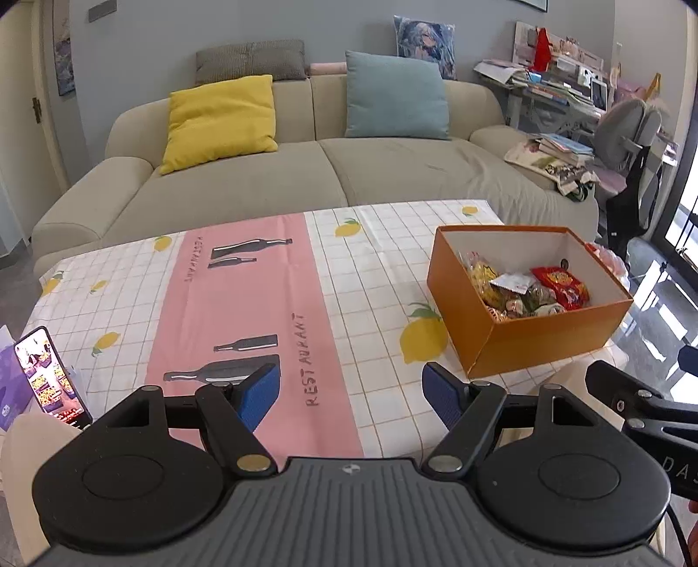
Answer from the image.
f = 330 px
I'd like the distance from the camera to the surface at (286, 170). Measure in meters. Number only.
=> 0.924
quick check: the surface at (166, 97) or the surface at (241, 493) closer to cam?
=> surface at (241, 493)
what depth is the surface at (333, 499) at
Measure in meters. Number only.
=> 0.050
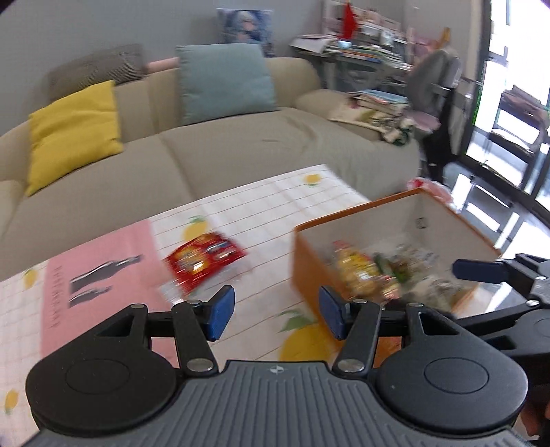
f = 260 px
I'd like the distance from the camera to the surface at (109, 263). Measure in meters. Number only.
=> 0.422
quick check: the surface at (80, 92) or the surface at (443, 130) closer to cam?
=> surface at (80, 92)
what depth is the surface at (312, 111) at
Measure in meters. Number only.
=> 1.192
